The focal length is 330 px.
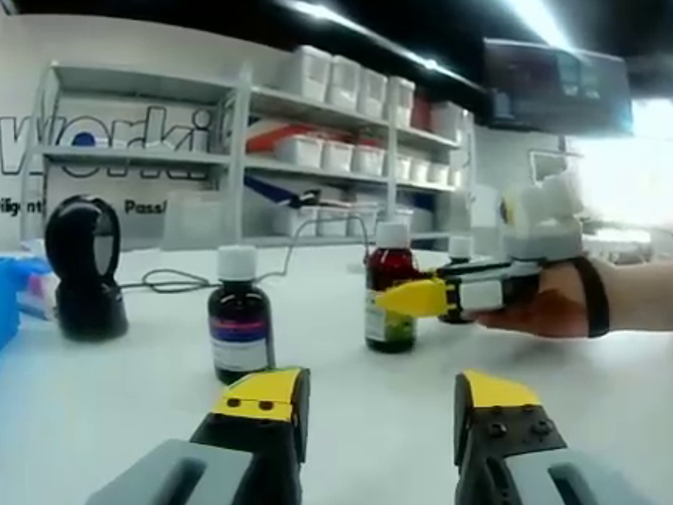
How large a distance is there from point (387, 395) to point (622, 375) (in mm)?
201

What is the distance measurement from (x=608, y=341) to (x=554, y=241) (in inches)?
6.19

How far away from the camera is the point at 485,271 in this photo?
0.837 ft

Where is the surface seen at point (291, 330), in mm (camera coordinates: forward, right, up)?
(325, -46, -78)

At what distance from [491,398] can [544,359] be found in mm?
212

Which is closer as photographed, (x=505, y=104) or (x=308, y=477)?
(x=308, y=477)

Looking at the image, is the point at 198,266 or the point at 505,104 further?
the point at 505,104

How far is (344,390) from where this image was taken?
212 mm

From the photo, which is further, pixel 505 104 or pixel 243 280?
pixel 505 104

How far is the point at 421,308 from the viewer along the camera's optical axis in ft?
0.821

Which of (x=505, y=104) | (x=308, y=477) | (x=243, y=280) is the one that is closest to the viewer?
(x=308, y=477)

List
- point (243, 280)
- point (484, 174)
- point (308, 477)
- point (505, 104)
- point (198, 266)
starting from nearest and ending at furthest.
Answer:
point (308, 477) → point (243, 280) → point (198, 266) → point (505, 104) → point (484, 174)

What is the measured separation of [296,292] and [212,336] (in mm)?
267

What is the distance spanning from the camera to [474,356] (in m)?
0.261

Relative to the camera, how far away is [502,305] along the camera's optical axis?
0.749 feet

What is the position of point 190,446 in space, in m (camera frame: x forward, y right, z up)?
(0.069, -0.039, -0.050)

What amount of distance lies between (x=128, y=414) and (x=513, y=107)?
1185mm

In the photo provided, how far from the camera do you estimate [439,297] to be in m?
0.245

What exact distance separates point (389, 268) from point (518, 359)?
0.468 ft

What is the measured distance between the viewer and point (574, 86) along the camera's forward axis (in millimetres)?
811

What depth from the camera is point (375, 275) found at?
284 millimetres

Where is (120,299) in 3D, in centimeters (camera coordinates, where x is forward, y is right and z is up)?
(27.6, -21.7, -4.8)

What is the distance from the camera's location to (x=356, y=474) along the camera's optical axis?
0.133 m
